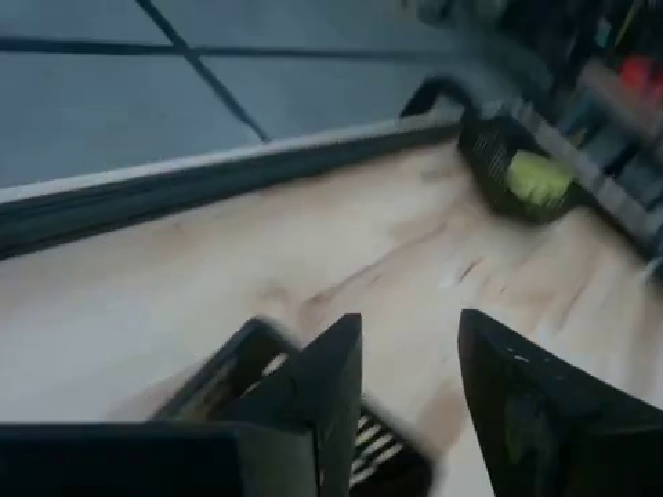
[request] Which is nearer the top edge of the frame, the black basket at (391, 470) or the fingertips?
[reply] the fingertips
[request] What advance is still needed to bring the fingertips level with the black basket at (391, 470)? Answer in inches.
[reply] 2.7
